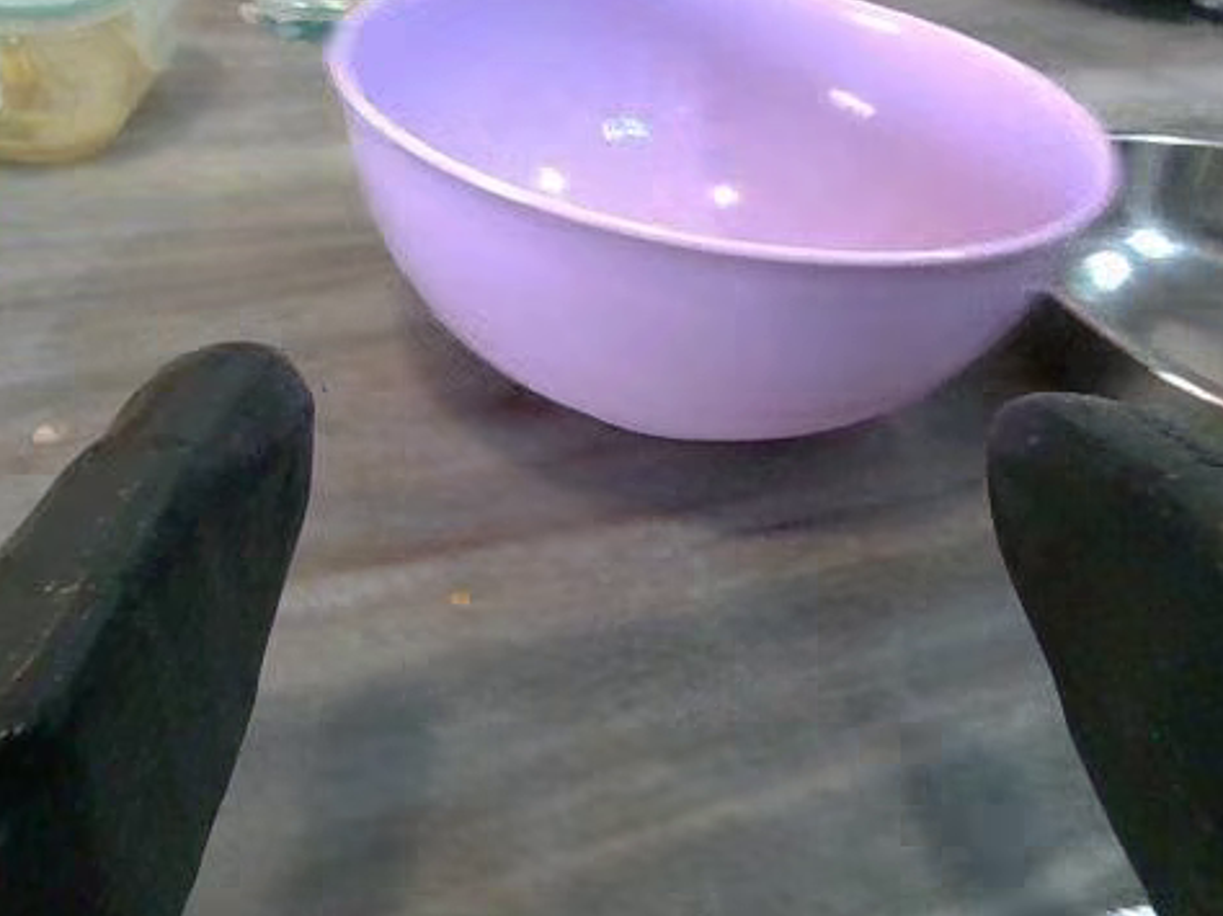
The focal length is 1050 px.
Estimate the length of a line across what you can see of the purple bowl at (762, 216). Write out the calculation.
Physical span ≈ 11.1 cm
Opposite edges: (354, 148), (1056, 265)
Span in pixels = √((1056 − 354)² + (265 − 148)²) = 712 px
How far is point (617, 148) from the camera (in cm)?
25.6
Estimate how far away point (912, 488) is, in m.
0.198
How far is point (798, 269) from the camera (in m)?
0.140
